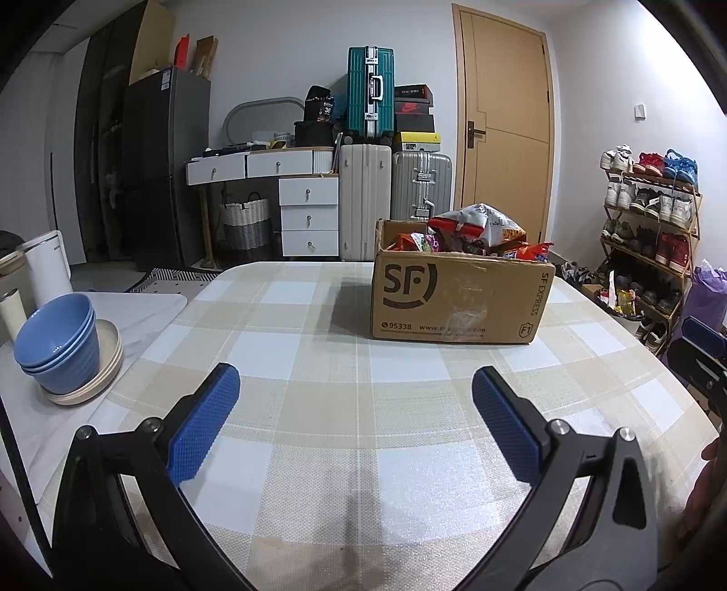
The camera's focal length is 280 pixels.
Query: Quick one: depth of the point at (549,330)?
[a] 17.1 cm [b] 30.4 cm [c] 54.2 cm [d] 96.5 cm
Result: [b] 30.4 cm
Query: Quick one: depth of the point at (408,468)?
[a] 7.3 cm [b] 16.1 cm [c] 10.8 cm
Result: [b] 16.1 cm
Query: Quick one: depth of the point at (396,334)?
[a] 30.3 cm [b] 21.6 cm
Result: [a] 30.3 cm
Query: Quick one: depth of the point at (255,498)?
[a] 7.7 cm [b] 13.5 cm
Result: [b] 13.5 cm
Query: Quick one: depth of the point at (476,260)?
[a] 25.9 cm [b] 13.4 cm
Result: [a] 25.9 cm
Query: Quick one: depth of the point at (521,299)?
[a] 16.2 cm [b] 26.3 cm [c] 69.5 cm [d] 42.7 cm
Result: [b] 26.3 cm
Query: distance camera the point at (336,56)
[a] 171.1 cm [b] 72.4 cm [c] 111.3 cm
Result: [a] 171.1 cm
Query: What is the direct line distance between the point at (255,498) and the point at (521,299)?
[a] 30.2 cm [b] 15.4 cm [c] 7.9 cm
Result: [a] 30.2 cm
